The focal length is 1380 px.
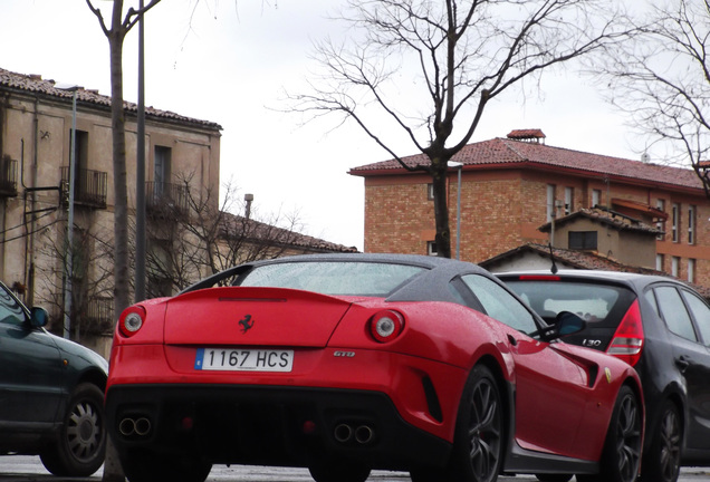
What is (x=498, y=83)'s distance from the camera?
2688 cm

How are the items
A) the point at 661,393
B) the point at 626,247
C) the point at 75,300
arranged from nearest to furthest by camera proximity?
the point at 661,393
the point at 75,300
the point at 626,247

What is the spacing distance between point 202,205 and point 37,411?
3590 centimetres

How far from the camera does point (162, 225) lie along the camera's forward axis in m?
43.8

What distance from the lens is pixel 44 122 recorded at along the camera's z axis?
45250 millimetres

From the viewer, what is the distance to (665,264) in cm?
7994

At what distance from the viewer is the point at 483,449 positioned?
267 inches

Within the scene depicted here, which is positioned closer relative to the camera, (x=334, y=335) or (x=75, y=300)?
(x=334, y=335)

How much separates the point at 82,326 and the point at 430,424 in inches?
1540

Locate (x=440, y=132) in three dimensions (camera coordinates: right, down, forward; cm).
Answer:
(165, -210, 2675)

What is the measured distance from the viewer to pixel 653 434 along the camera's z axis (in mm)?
9492

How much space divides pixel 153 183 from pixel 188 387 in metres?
42.3

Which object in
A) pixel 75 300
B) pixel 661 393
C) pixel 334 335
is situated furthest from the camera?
pixel 75 300

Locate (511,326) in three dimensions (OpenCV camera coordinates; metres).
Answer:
(0.87, 0.48, 7.72)

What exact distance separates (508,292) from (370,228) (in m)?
72.1

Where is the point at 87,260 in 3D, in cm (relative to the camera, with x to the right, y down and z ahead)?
(-856, 63, 4428)

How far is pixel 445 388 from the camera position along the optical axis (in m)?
6.33

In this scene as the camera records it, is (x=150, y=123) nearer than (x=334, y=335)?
No

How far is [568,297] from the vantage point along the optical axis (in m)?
9.92

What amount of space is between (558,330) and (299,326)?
85.3 inches

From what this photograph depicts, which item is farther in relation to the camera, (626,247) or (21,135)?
(626,247)

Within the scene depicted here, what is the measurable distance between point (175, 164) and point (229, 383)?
44.0 meters

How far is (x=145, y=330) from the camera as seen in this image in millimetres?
6605
